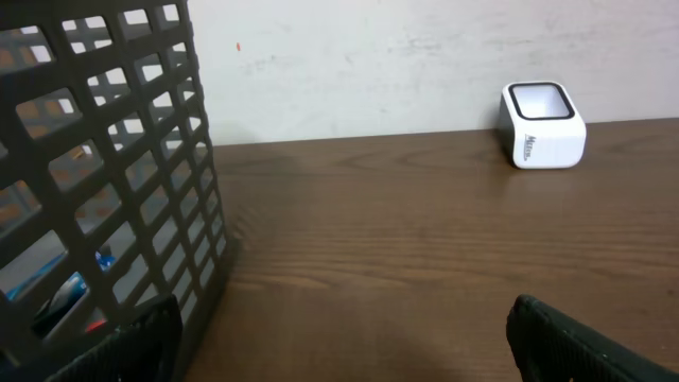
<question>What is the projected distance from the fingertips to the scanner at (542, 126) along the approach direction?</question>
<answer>It's 36.5 cm.</answer>
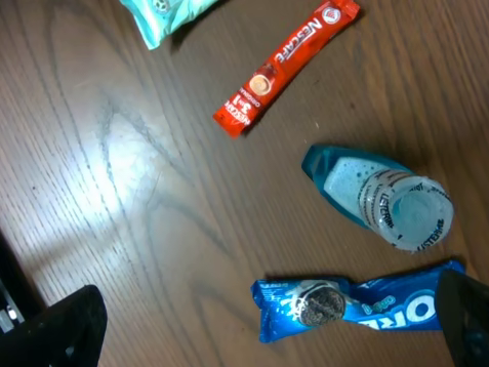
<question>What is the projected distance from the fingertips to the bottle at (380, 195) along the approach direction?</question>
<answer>It's 5.1 cm.</answer>
